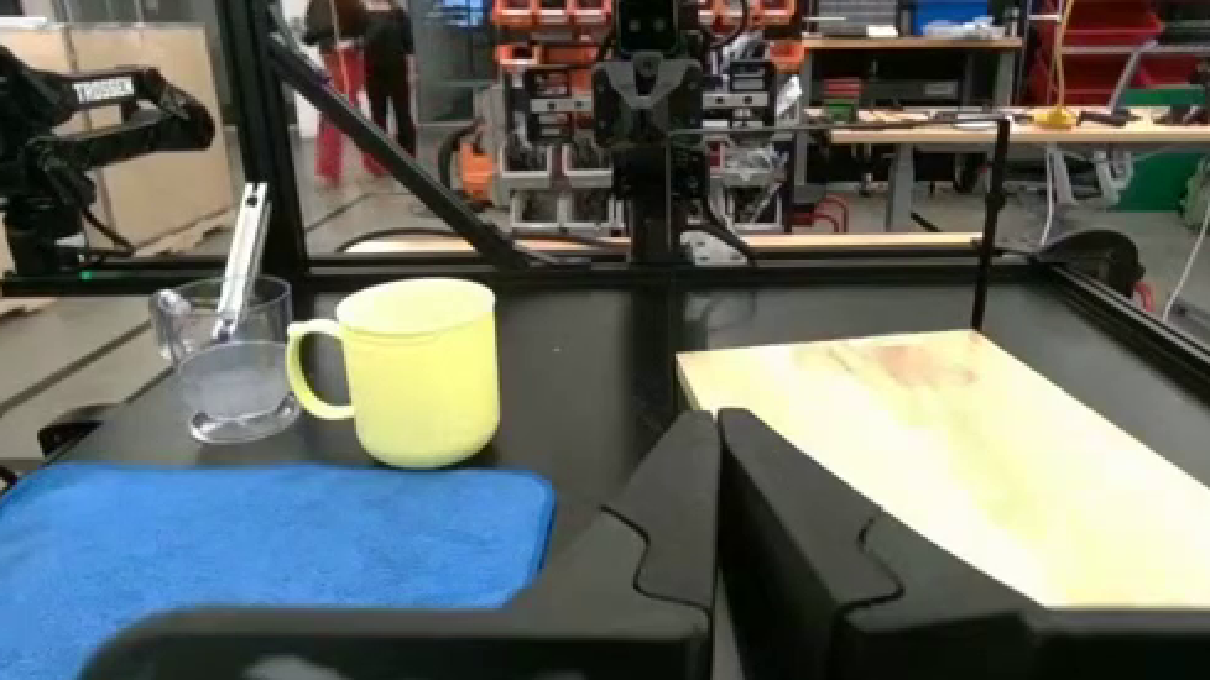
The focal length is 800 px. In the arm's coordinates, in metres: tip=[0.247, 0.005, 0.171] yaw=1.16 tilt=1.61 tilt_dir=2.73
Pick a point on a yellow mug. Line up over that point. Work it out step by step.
Yellow mug: pixel (414, 367)
Where the gripper would land: below the image
Offset right in the image ~ -0.129 m
Offset up in the image ~ 0.289 m
Image right, in the arm's axes = (cos(yaw), sin(yaw)) = (cos(1.16), sin(1.16)) = (0.399, 0.917)
Image up, in the arm's axes = (-sin(yaw), cos(yaw)) = (-0.917, 0.399)
Move = offset right * image right + offset up * image up = -0.129 * (0.399, 0.917) + 0.289 * (-0.917, 0.399) = (-0.316, -0.003) m
New position = tip + move = (0.247, 0.005) + (-0.316, -0.003) = (-0.069, 0.002) m
Length of the move = sqrt((-0.316)**2 + (-0.003)**2) = 0.316 m
Already lined up (within 0.02 m)? 0.316 >= 0.02, so no
